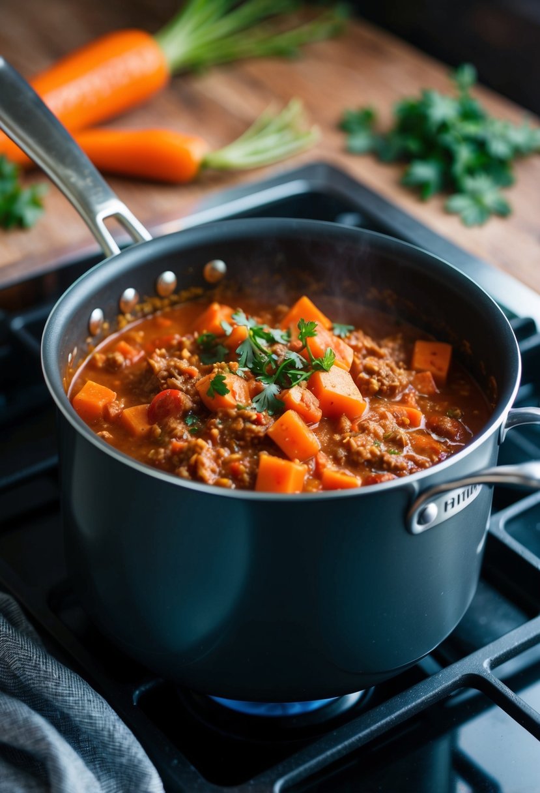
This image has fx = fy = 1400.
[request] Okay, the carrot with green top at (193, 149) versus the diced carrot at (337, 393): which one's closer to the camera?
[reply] The diced carrot
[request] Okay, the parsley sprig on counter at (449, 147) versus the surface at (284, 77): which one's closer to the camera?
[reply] The parsley sprig on counter at (449, 147)
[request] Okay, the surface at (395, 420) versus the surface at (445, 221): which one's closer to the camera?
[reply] The surface at (395, 420)
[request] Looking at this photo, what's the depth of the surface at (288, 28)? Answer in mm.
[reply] About 1126 mm
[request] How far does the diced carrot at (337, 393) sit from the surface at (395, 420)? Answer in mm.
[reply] About 34 mm
